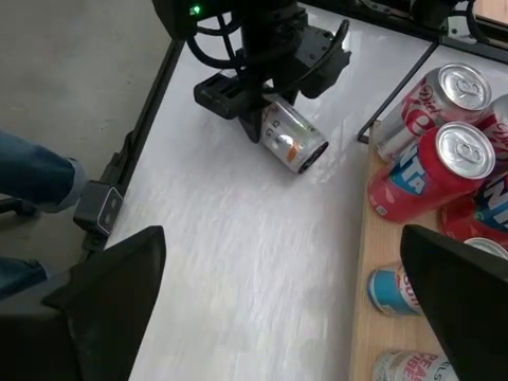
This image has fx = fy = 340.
Rotate the picture 90 degrees clockwise: which edge, top or bottom, is the blue can @ (393, 297) now closer to? Return JSON.
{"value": "bottom"}
Suppose a grasp at the current spot misses the blue can @ (393, 297). Seen from the camera, which side of the blue can @ (393, 297) did the empty grasp land on, right or left? Return JSON.
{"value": "left"}
